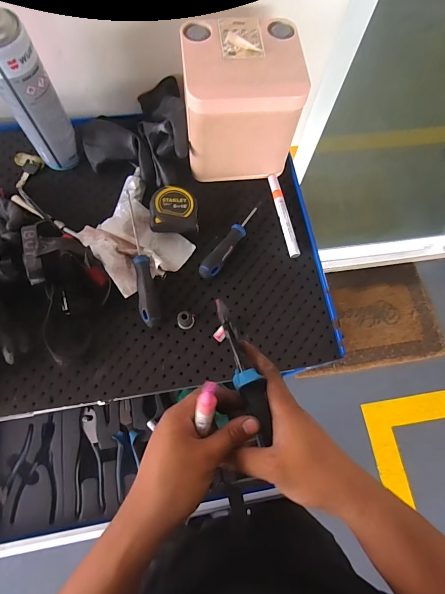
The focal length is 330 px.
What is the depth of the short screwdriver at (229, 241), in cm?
49.2
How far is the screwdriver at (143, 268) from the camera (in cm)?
46.9
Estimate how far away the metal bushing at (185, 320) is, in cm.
45.1
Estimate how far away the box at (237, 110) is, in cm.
48.0
